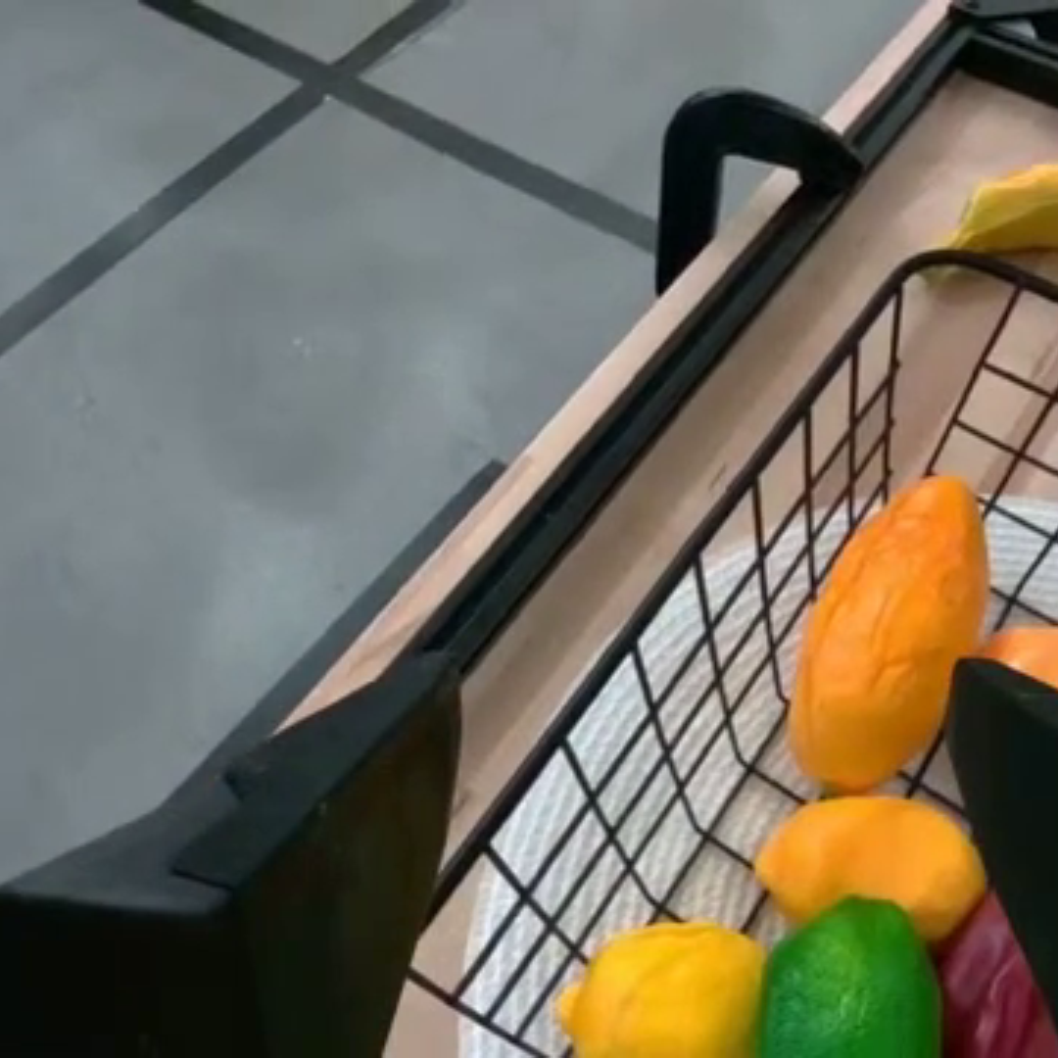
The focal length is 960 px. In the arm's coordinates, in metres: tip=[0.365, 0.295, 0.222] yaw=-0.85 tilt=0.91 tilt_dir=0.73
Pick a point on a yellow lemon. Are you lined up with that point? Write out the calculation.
Yellow lemon: pixel (662, 1000)
Spot straight below the gripper: (690, 954)
Error right in the image: about -0.008 m
Error up in the image: about -0.012 m
Image right, in the arm's axes = (cos(yaw), sin(yaw)) = (cos(-0.85), sin(-0.85)) = (0.660, -0.751)
Image up, in the arm's axes = (-sin(yaw), cos(yaw)) = (0.751, 0.660)
Move = error right * image right + error up * image up = -0.008 * (0.660, -0.751) + (-0.012) * (0.751, 0.660) = (-0.014, -0.002) m
Target = tip + move = (0.365, 0.295) + (-0.014, -0.002) = (0.351, 0.293) m
Distance to move = sqrt((-0.014)^2 + (-0.002)^2) = 0.014 m
Lined up (within 0.02 m)? 0.014 < 0.02, so yes
